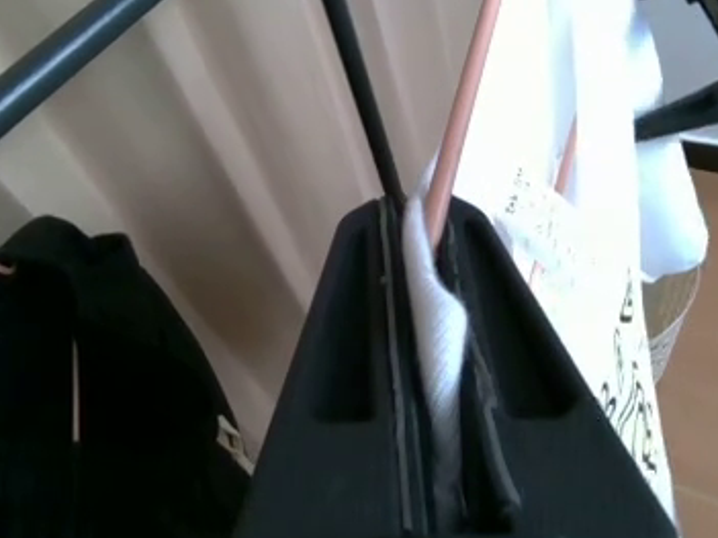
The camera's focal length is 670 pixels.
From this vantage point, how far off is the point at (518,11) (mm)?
151 mm
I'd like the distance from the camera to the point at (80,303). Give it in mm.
463 mm
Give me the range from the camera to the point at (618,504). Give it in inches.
2.9 in
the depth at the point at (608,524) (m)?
0.072 m
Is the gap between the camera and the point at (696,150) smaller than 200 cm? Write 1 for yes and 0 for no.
1
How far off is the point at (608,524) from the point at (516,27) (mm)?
114 mm
